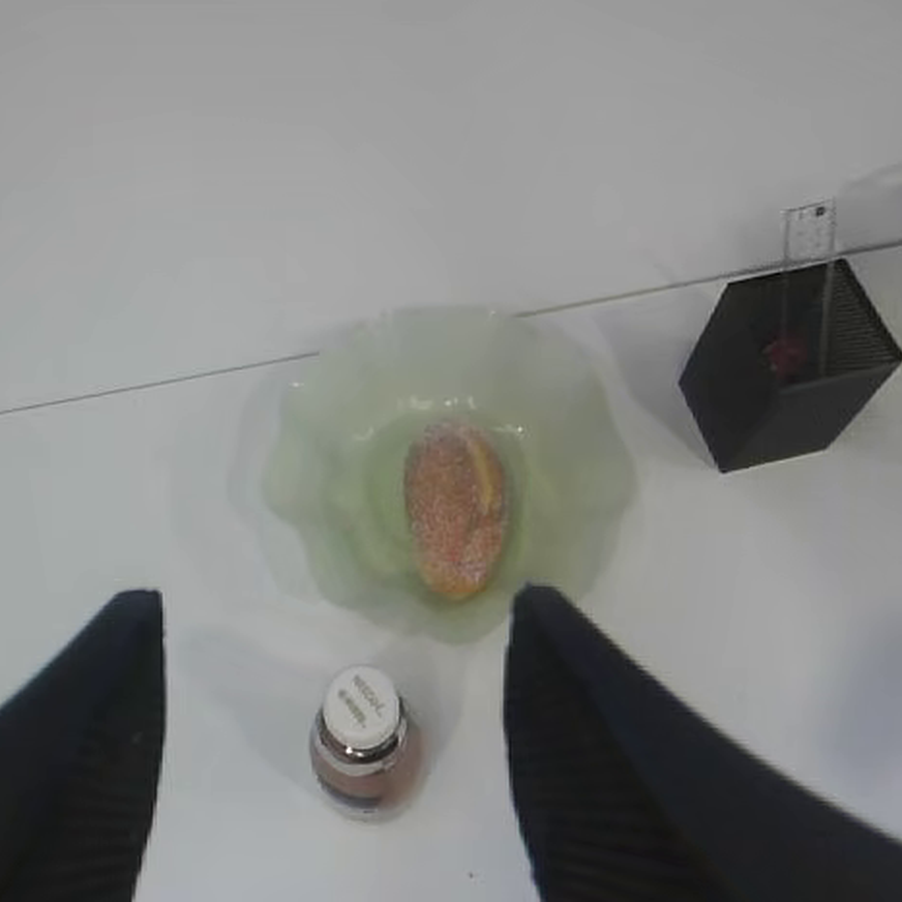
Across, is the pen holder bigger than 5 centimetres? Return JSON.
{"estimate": true}
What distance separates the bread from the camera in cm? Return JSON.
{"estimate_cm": 55.0}
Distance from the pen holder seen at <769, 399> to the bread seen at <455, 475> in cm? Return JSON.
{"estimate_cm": 17.7}
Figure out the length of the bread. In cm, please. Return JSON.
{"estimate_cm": 10.6}
